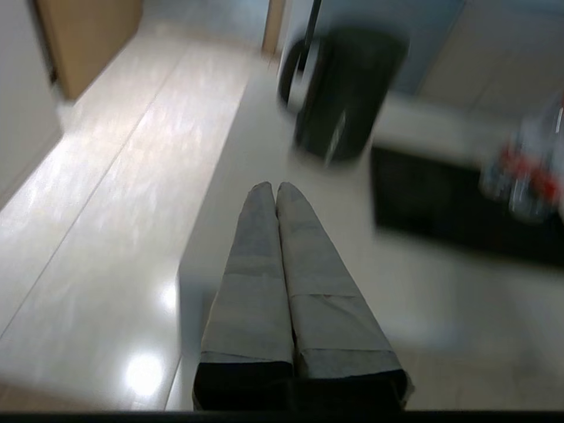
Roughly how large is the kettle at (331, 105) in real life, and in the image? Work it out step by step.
Real size ~ 21.5 cm
Endpoints: (311, 153), (366, 28)
Size in the image = sqrt((366 - 311)**2 + (153 - 28)**2) = 137 px
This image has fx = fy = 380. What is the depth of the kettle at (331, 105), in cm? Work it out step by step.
Depth = focal length * real size / size in the image = 380 * 21.5 / 137 = 59.6 cm
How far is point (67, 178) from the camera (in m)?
1.810
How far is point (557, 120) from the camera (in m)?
0.605
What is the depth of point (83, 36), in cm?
217.8
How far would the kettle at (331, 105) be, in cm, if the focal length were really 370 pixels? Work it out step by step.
Depth = focal length * real size / size in the image = 370 * 21.5 / 137 = 58.1 cm
